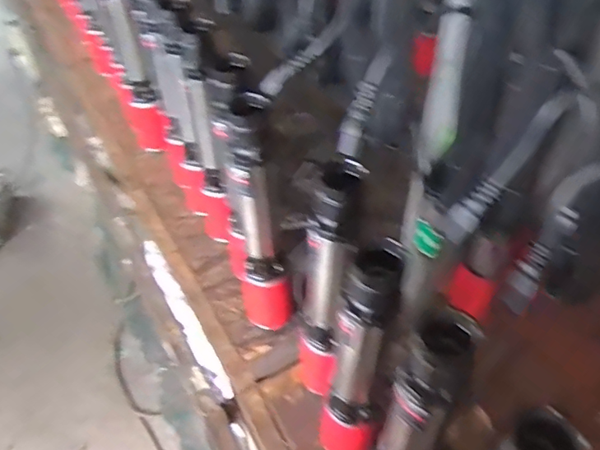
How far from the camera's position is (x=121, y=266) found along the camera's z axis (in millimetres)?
1911

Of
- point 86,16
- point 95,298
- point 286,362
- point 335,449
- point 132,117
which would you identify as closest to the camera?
point 335,449

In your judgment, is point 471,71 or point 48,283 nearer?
point 471,71

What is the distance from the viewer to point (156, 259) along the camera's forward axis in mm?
1665

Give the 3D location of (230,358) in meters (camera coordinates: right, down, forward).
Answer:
(-0.118, 0.225, 0.891)

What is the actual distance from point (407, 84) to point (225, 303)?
0.533 m

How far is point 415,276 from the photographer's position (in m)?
0.845

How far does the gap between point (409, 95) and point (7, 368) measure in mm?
1669

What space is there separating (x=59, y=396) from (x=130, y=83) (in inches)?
43.17

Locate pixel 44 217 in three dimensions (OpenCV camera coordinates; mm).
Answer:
(-1041, -30, 2168)

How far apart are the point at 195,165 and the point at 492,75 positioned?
64.6cm

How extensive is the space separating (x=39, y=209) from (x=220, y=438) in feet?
5.551

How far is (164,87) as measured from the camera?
40.23 inches

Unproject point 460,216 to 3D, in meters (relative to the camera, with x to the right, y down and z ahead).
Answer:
(0.143, -0.007, 0.468)

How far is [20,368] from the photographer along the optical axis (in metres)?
1.765

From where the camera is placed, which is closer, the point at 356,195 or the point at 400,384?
the point at 400,384

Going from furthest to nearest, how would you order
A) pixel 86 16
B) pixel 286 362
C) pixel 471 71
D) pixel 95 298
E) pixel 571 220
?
pixel 95 298, pixel 86 16, pixel 286 362, pixel 471 71, pixel 571 220

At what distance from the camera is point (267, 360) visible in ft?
2.912

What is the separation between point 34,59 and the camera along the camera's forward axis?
2229mm

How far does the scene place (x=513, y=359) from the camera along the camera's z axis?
839 millimetres

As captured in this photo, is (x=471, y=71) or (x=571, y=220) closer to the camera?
(x=571, y=220)

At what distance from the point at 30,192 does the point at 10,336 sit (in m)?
0.624

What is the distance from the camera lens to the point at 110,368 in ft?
5.817
